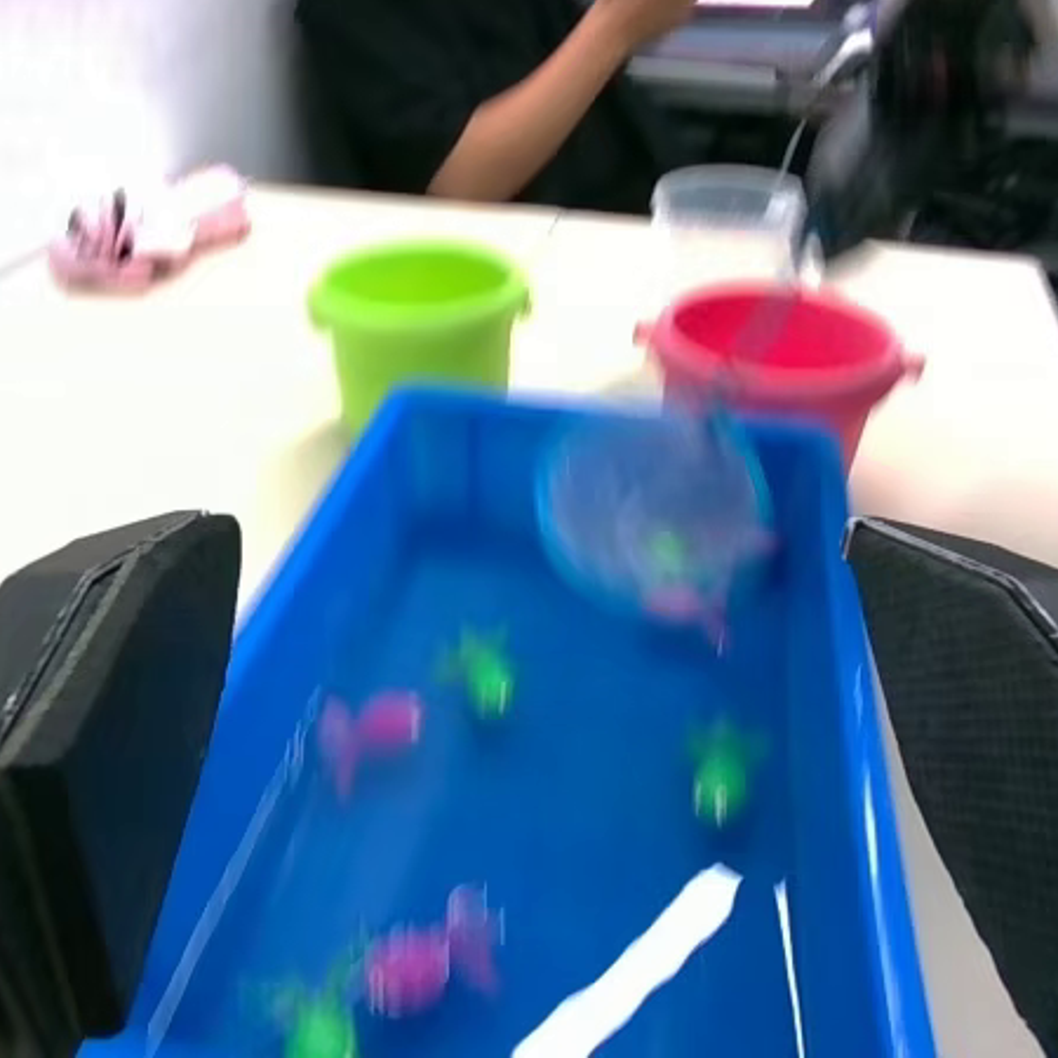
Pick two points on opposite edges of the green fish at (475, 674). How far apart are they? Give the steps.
Real size ≈ 2.7 cm
Edge pixels: (443, 674), (513, 674)
Size in pixels = 513 - 443 = 70 px
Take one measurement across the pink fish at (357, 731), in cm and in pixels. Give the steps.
Real size ≈ 4.0 cm
Edge pixels: (322, 759), (410, 692)
Size in pixels = sqrt((410 - 322)^2 + (759 - 692)^2) = 111 px
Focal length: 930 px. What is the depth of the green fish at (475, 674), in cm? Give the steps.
Distance = focal length * real size / size in pixels = 930 * 2.7 / 70 = 35.9 cm
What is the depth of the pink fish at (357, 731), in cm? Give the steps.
Distance = focal length * real size / size in pixels = 930 * 4.0 / 111 = 33.5 cm
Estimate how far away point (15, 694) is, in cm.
6.1
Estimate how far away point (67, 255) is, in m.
0.78
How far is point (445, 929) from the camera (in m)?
0.26
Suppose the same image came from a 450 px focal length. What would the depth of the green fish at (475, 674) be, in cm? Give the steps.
Distance = focal length * real size / size in pixels = 450 * 2.7 / 70 = 17.4 cm
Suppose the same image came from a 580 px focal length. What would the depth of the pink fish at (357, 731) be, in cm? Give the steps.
Distance = focal length * real size / size in pixels = 580 * 4.0 / 111 = 20.9 cm
